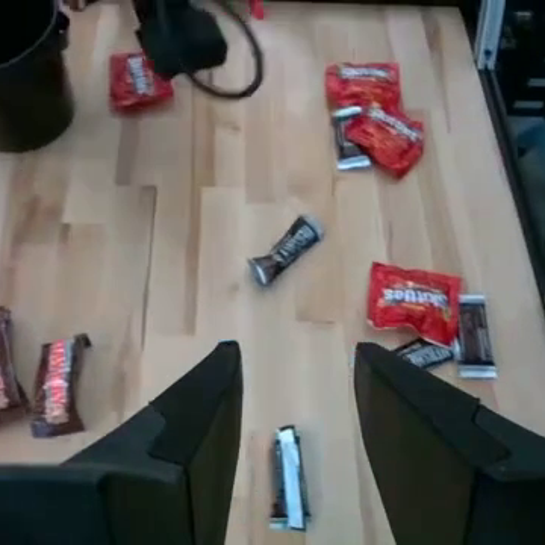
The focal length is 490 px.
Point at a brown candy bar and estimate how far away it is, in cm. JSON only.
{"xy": [58, 421], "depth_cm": 37.6}
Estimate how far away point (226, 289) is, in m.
0.44
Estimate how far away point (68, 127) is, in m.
0.51
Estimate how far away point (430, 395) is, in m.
0.08
